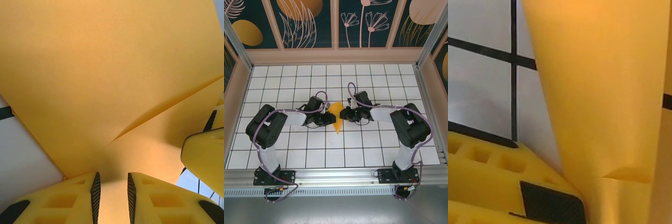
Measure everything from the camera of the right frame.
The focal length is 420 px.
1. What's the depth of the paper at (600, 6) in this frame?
Roughly 11.0 cm.
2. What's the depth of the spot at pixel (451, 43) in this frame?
Roughly 20.5 cm.
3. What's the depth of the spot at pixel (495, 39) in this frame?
Roughly 17.3 cm.
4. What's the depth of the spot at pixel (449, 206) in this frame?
Roughly 11.8 cm.
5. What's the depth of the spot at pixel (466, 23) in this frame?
Roughly 19.0 cm.
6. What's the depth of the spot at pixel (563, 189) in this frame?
Roughly 13.8 cm.
